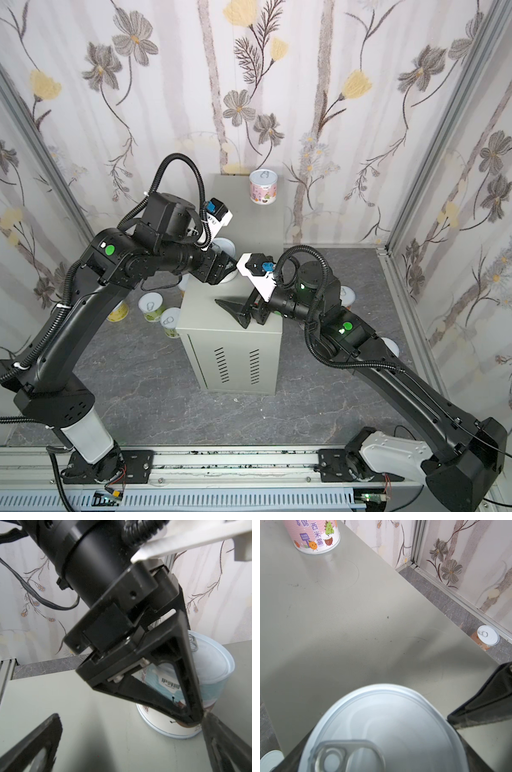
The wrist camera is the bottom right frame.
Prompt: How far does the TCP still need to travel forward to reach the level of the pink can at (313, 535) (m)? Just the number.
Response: 0.179

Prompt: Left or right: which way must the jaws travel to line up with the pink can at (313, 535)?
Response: left

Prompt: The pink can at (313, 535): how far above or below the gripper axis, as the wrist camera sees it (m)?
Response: 0.127 up

